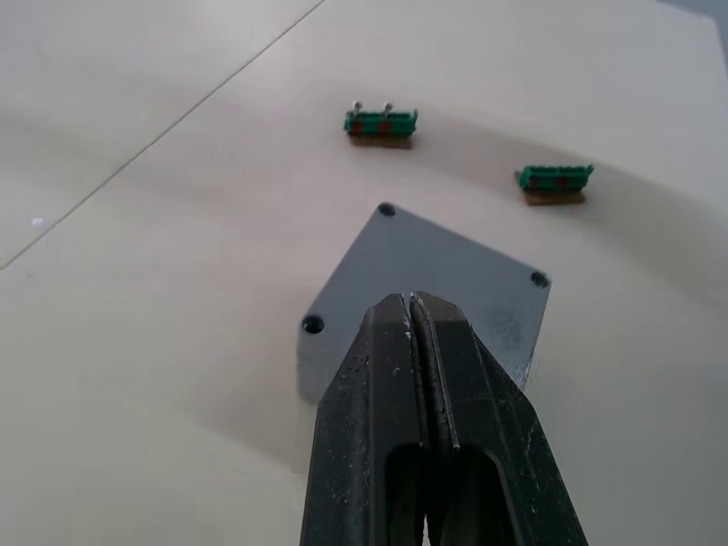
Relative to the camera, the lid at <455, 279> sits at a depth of 17.7 cm.
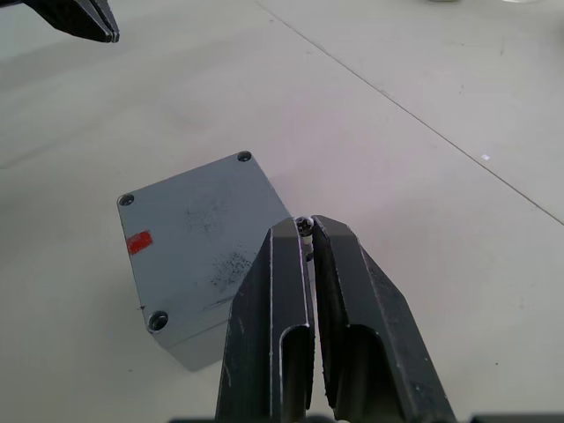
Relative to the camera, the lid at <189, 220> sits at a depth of 15.6 cm.
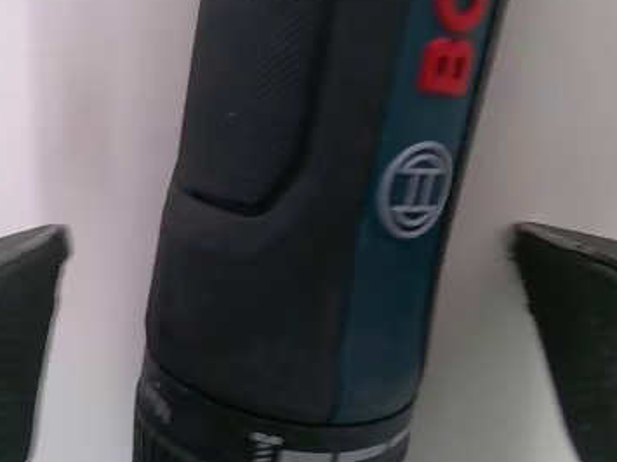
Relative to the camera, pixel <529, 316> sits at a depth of 10.2 cm.
